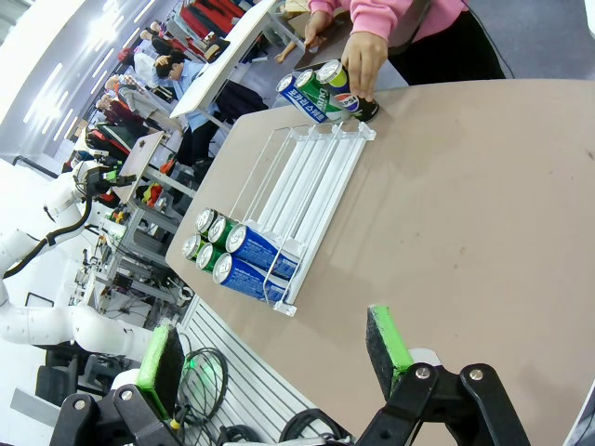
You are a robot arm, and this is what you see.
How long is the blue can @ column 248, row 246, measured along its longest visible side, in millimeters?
About 136mm.
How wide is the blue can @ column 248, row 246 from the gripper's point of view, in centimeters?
Around 4.7cm, I'd say.
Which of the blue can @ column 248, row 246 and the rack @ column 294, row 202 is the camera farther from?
The rack is more distant.
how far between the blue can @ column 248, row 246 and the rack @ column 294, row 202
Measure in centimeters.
That's roughly 20.7cm.
